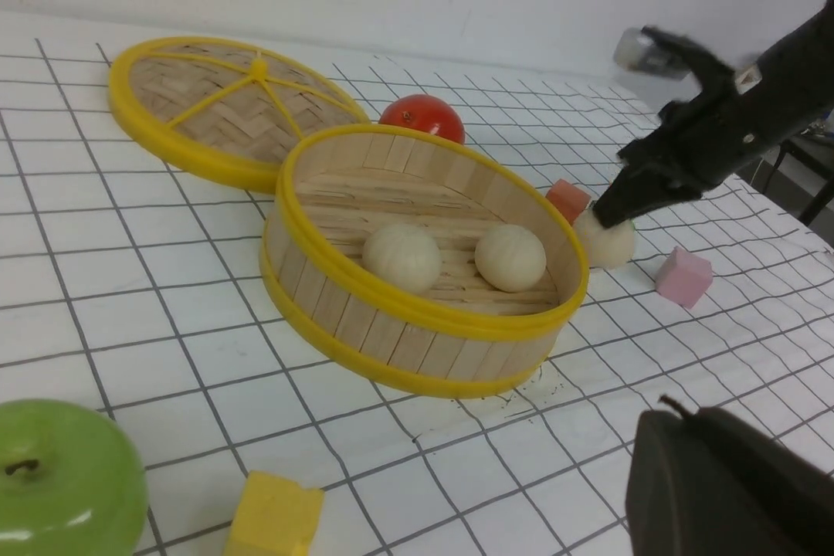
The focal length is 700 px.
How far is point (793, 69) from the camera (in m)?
0.43
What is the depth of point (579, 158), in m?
0.81
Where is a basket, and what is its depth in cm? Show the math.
Position in the image: (454, 342)
Edges: (276, 192), (557, 333)
Apparent span = √((557 − 276)² + (333 − 192)²) = 314 px
Physical span ≈ 19.2 cm
Depth = focal length × physical span / apparent span = 700 × 19.2 / 314 = 42.8 cm
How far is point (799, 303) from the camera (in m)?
0.72
